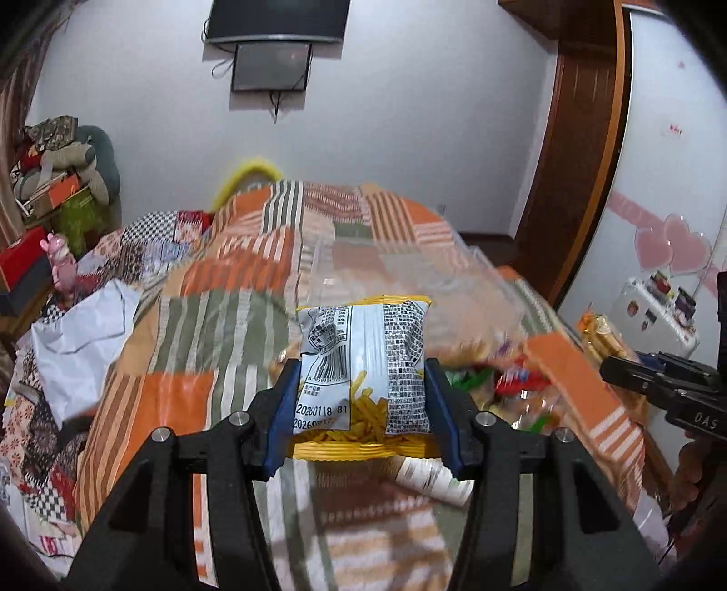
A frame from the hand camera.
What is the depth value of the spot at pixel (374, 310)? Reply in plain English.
The spot at pixel (374, 310) is at a depth of 11.6 cm.

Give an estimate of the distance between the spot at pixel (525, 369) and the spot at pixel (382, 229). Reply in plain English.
In the real scene, the spot at pixel (525, 369) and the spot at pixel (382, 229) are separated by 56.8 cm, point to point.

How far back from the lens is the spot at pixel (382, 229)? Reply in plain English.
The spot at pixel (382, 229) is at a depth of 74.4 cm.

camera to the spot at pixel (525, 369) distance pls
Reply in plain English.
Along the camera's viewing axis, the spot at pixel (525, 369) is 25.0 cm out.

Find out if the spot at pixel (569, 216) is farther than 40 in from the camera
Yep.

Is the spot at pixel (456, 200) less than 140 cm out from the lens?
Nope.

